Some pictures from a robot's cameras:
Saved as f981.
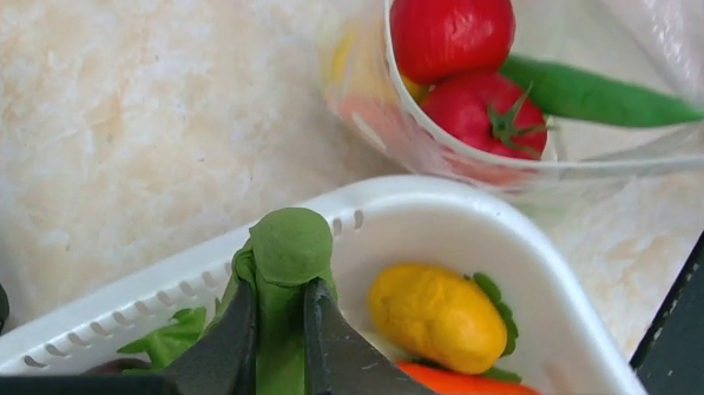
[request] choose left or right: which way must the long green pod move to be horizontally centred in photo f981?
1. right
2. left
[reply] 2
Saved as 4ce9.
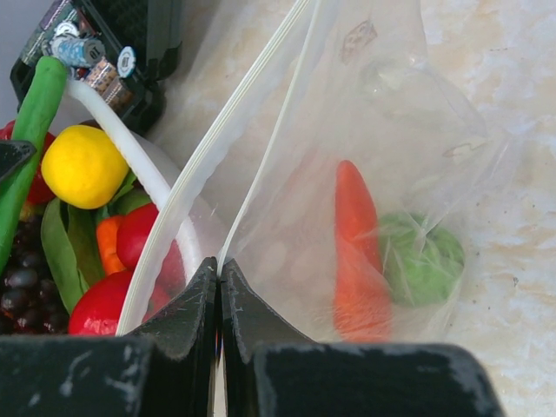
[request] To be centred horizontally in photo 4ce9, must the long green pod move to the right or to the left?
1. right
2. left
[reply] 1
